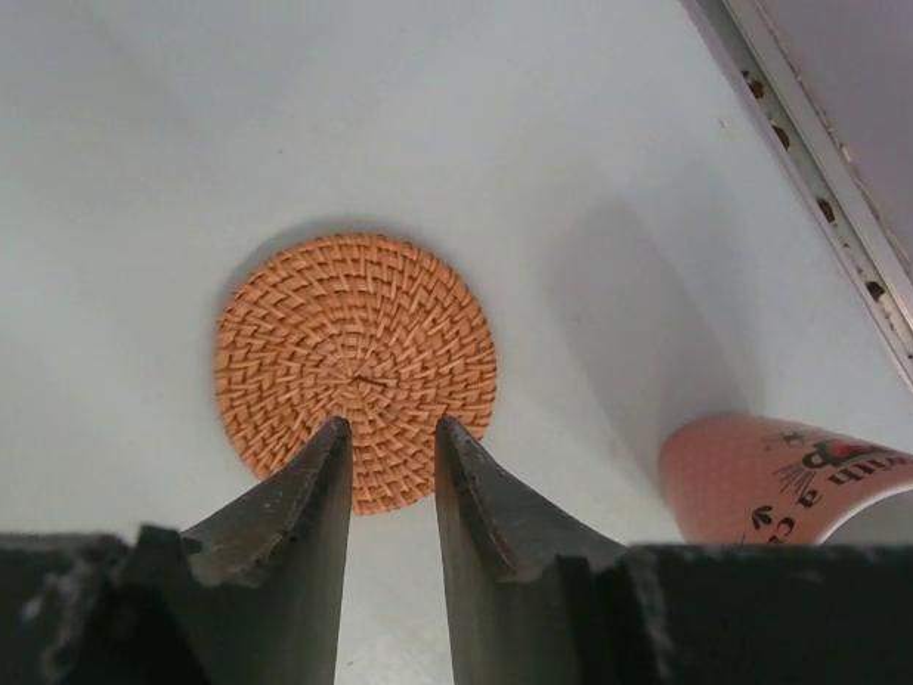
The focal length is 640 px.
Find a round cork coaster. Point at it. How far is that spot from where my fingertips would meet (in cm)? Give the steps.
Where the fingertips would meet: pixel (390, 431), depth ~ 14.9 cm
Round cork coaster: pixel (355, 340), depth ~ 22.0 cm
Forward = object depth - fingertip depth = 22.0 - 14.9 = 7.1 cm
Right of the fingertips ~ -1.3 cm
Down from the fingertips ~ -2.3 cm
Straight-line distance = sqrt(forward**2 + right**2 + down**2) = sqrt(7.1**2 + (-1.3)**2 + (-2.3)**2) = 7.6 cm
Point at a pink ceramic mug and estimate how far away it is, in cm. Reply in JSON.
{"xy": [773, 480], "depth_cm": 17.6}
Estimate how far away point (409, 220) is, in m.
0.218
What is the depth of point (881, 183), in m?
0.241
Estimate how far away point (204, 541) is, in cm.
8.0
